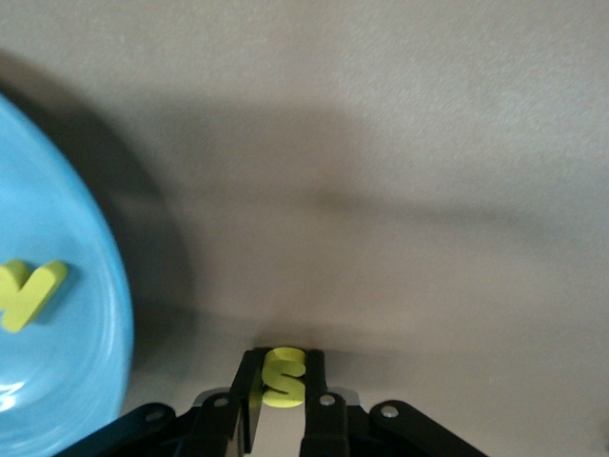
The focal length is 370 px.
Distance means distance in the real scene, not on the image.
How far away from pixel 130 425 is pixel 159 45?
12.0cm

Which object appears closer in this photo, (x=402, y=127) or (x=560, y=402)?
(x=402, y=127)

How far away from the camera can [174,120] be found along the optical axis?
0.427 feet

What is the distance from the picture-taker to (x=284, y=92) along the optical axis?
0.13m

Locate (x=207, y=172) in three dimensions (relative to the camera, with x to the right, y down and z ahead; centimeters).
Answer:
(-3.7, -2.2, 13.5)

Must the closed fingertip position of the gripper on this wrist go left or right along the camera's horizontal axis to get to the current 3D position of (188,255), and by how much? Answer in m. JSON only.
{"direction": "left", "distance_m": 0.036}

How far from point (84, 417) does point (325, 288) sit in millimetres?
114

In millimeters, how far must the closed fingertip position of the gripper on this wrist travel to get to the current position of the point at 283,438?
33

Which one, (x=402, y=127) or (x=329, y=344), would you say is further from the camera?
(x=329, y=344)

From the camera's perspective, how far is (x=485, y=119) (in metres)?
0.13

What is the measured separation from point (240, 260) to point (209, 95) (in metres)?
0.06

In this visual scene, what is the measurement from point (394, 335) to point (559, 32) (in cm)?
12.1

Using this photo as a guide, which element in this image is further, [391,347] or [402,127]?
[391,347]

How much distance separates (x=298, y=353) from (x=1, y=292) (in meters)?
0.12

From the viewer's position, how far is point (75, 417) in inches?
6.10

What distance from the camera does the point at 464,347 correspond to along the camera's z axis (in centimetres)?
15.2

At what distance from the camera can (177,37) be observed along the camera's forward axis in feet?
0.40

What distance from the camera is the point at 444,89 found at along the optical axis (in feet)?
0.41

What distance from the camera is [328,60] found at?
12.3 cm

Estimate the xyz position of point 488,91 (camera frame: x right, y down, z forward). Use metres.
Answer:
(0.061, -0.048, 0.124)

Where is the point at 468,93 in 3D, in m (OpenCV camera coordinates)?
(0.055, -0.047, 0.124)

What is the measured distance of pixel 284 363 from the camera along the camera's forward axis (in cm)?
14.9

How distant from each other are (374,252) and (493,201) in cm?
4.7

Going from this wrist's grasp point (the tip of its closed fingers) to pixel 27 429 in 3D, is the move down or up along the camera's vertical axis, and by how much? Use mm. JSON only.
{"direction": "down", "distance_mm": 25}

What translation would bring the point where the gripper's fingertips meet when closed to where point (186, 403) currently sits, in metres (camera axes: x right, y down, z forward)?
(-0.044, 0.015, 0.001)
